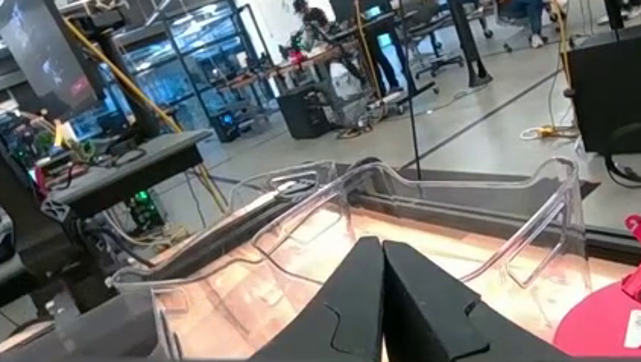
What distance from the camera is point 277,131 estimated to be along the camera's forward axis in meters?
5.372

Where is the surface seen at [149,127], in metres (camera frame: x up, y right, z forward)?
(0.160, -0.500, 1.460)

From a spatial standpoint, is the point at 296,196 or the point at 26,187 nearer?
the point at 26,187

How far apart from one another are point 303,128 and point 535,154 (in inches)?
102.50

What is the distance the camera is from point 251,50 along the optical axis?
5308 mm

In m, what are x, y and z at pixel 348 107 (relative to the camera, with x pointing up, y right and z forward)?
(0.679, 0.263, 4.509)

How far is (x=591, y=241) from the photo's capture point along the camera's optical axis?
39.5cm

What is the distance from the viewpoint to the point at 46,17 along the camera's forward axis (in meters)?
0.994

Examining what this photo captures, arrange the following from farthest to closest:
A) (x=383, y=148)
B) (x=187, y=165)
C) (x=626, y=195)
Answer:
(x=383, y=148) > (x=626, y=195) > (x=187, y=165)

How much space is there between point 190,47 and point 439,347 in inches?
216.04

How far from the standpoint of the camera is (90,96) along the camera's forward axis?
41.58 inches

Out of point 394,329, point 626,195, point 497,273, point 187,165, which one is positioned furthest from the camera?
point 626,195

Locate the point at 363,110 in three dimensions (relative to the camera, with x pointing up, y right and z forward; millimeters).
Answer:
(645, 398, 4461)

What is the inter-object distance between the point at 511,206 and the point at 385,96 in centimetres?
412.1

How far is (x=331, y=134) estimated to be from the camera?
4560mm

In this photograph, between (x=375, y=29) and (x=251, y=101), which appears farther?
(x=251, y=101)

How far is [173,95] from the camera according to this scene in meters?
5.214

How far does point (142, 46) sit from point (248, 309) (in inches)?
199.27

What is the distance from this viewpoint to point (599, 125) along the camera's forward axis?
2170mm

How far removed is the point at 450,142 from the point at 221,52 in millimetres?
2998

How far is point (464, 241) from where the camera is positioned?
0.507 meters

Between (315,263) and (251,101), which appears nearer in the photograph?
(315,263)

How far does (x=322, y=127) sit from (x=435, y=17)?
1.509 m
